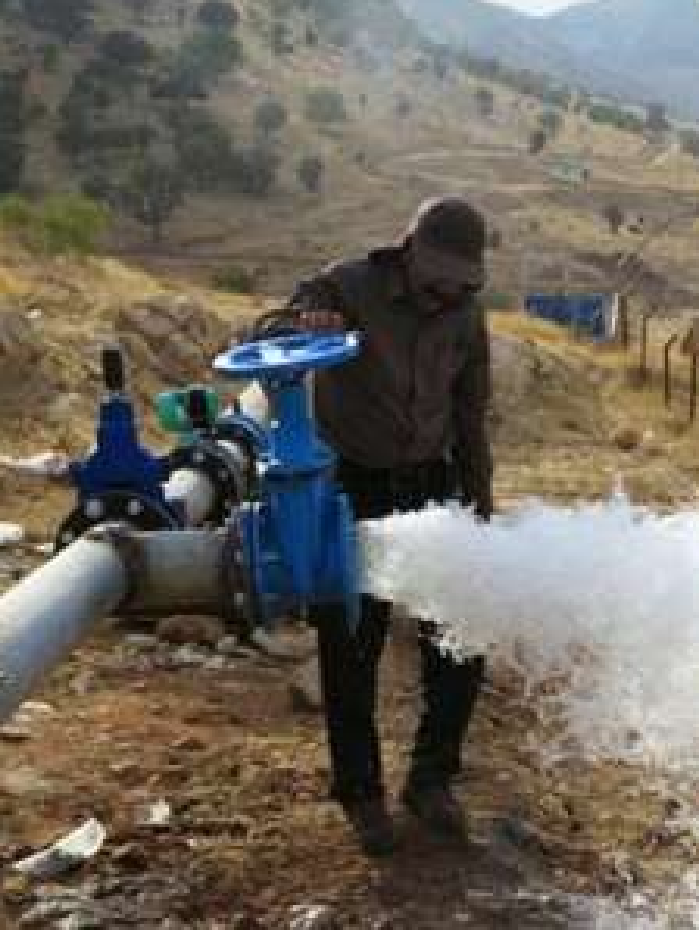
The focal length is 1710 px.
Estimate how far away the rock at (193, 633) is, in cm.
661.3
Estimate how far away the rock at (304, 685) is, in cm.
605.1
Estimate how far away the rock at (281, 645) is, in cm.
670.3
